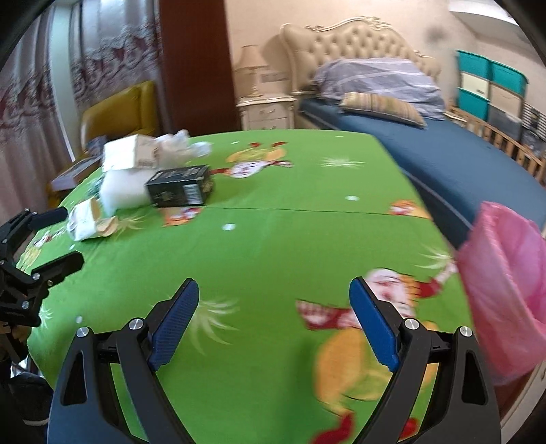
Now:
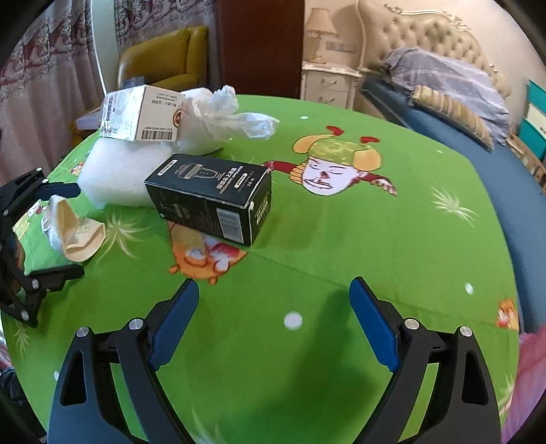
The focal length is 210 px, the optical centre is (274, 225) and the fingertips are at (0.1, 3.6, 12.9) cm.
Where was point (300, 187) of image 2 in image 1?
[230, 177]
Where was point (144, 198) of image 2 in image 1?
[142, 199]
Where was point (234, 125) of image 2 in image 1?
[189, 152]
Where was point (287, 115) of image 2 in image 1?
[223, 144]
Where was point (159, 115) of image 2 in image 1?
[145, 152]
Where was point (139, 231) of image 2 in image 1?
[141, 218]
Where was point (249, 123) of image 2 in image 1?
[196, 148]
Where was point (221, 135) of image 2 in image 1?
[182, 159]
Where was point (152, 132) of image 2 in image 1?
[142, 162]
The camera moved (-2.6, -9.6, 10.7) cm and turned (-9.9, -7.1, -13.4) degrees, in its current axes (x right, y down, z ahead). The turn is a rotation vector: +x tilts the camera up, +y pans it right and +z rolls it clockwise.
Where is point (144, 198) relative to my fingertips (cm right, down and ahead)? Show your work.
In image 1: (142, 199)
Lens distortion: too large to triangulate
Depth ≈ 14.6 cm
Right of the camera ≈ -10.6 cm
Down from the camera ≈ -2.2 cm
Offset = (right, down, depth) - fingertips = (-10.6, -2.2, 14.6) - (0.1, 3.6, 12.9) = (-10.7, -5.8, 1.7) cm
Between the fingers? no
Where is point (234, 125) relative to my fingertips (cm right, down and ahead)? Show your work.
In image 1: (189, 152)
Lens distortion: too large to triangulate
Depth ≈ 16.3 cm
Right of the camera ≈ -3.4 cm
Down from the camera ≈ -8.5 cm
Offset = (right, down, depth) - fingertips = (-3.4, -8.5, 16.3) - (0.1, 3.6, 12.9) = (-3.5, -12.1, 3.4) cm
Between the fingers? no
